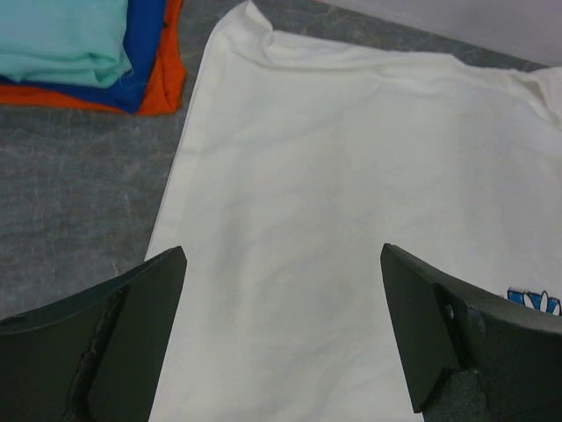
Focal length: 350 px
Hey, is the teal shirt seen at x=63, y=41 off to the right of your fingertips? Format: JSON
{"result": false}

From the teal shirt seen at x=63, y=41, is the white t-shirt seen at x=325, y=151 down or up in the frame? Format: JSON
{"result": "down"}

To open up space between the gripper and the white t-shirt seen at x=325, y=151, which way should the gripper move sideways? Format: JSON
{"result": "left"}

